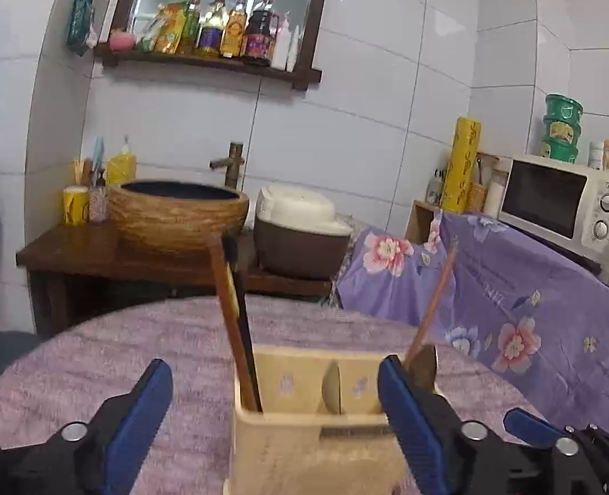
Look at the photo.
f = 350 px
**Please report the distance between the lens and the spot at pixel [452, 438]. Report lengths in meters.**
Maybe 0.074 meters.

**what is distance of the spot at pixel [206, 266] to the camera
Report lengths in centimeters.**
77.8 centimeters or so.

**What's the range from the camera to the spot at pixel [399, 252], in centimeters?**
I'd estimate 88.2 centimeters.

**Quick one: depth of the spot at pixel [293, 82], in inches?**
43.2 inches from the camera.

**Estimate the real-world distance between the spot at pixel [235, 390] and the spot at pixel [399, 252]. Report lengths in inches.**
Around 29.8 inches.

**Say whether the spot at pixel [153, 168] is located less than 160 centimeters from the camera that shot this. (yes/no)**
yes

